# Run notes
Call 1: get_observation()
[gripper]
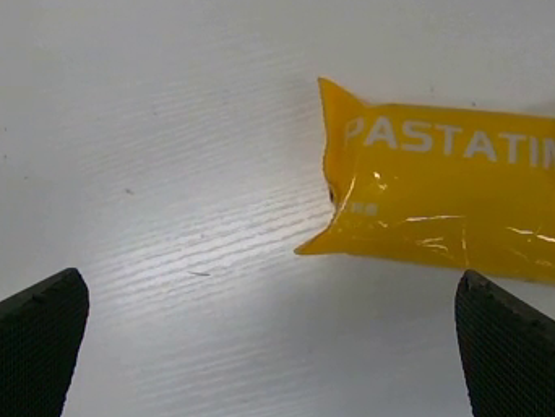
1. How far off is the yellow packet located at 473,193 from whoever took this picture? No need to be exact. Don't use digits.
twenty-nine centimetres
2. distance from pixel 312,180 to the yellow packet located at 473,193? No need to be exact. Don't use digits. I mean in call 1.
eight centimetres
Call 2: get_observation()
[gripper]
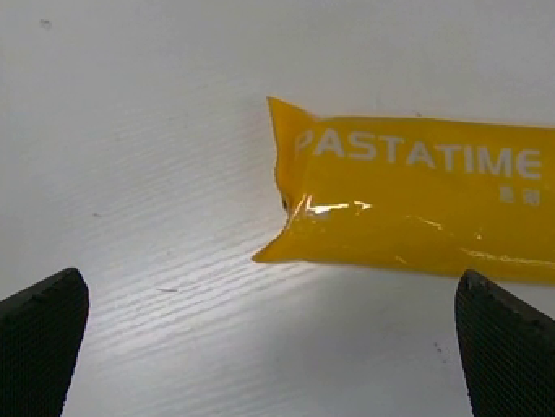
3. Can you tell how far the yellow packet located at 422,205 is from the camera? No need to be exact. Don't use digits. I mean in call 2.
thirty-one centimetres
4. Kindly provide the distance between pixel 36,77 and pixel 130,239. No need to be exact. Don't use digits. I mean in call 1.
ten centimetres
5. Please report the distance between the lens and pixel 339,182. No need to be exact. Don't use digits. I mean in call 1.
thirty centimetres
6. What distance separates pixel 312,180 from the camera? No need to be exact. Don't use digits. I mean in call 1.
thirty-three centimetres
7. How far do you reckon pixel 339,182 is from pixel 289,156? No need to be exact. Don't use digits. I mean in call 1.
four centimetres
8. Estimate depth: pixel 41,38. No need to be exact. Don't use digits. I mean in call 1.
thirty-four centimetres
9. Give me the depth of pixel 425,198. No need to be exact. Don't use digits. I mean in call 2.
thirty-one centimetres
